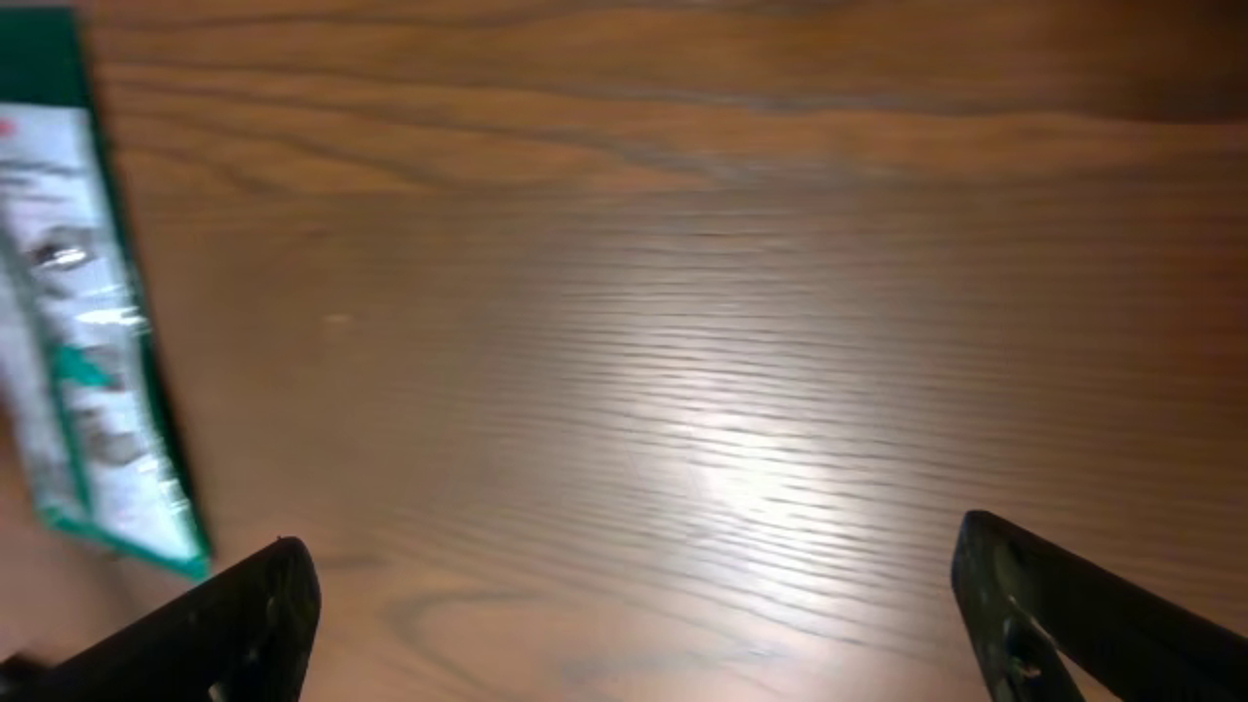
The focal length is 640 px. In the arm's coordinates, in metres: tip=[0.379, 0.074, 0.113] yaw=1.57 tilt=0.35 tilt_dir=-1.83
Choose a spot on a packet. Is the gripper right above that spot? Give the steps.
Packet: at (80, 379)
Spot straight below the gripper: (749, 337)
Offset right in the picture ≈ -0.331 m
Offset up in the picture ≈ -0.058 m
Picture right, in the arm's axes = (cos(yaw), sin(yaw)) = (cos(1.57), sin(1.57)) = (0.001, 1.000)
Picture up, in the arm's axes = (-sin(yaw), cos(yaw)) = (-1.000, 0.001)
Move = offset right × picture right + offset up × picture up = -0.331 × (0.001, 1.000) + (-0.058) × (-1.000, 0.001) = (0.058, -0.331) m
Goal = tip + move = (0.379, 0.074) + (0.058, -0.331) = (0.437, -0.257) m
Length of the move = √(0.058² + (-0.331)²) = 0.336 m
Lined up (within 0.02 m)? 0.336 ≥ 0.02, so no
